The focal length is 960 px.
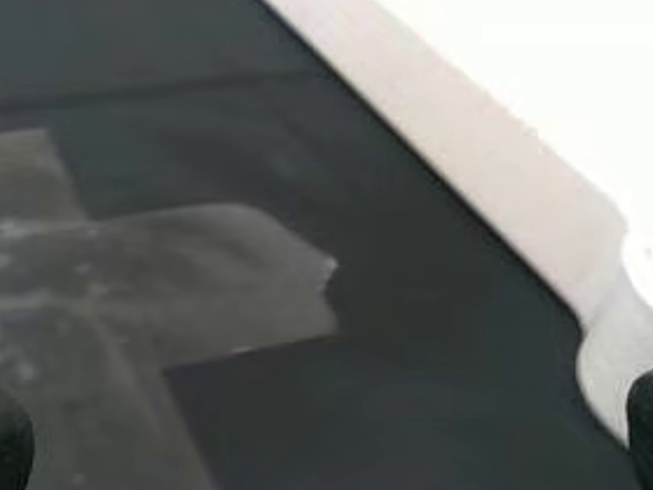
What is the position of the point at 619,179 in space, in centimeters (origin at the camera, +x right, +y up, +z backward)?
(7.5, 1.7, -25.4)

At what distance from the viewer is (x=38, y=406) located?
0.704 ft

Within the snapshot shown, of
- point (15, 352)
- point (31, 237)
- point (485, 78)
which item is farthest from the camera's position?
point (485, 78)

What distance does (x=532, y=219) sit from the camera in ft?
0.910

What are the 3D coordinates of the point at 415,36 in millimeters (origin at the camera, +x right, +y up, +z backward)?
(28, 67, -316)

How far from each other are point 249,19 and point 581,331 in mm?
197

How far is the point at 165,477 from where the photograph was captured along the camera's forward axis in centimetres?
20.4

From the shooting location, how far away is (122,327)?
240 millimetres

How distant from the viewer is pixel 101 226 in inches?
10.66

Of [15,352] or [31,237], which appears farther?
[31,237]

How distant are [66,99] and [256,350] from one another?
0.434 ft

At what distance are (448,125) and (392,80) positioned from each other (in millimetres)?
33

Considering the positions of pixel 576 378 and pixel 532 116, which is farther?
pixel 532 116

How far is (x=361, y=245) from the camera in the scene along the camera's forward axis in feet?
0.927

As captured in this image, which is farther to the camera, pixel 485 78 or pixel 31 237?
pixel 485 78

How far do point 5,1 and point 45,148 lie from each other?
10.4cm

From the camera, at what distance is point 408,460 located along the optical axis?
21.9 cm

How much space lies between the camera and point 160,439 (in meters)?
0.212

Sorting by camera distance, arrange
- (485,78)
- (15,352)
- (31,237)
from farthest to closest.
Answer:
(485,78), (31,237), (15,352)

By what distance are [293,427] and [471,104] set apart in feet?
0.404

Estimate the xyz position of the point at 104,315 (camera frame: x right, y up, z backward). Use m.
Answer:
(-0.057, -0.018, -0.242)

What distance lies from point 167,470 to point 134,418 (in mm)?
17

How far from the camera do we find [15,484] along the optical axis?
0.093 meters
